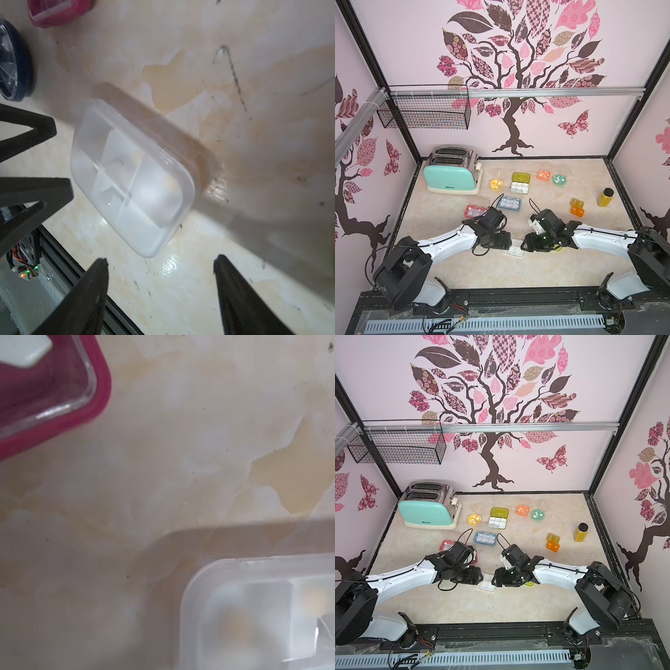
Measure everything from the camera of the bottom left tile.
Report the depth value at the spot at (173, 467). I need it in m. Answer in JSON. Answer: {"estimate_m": 0.112}
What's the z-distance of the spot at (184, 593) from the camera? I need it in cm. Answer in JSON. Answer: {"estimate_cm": 11.3}
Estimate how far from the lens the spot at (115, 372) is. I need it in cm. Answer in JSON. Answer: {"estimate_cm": 10.6}
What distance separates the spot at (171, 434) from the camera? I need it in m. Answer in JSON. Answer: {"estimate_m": 0.111}
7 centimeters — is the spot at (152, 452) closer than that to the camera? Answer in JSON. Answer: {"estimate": false}
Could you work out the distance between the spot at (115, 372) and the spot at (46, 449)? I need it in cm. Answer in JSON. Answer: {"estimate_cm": 2.9}
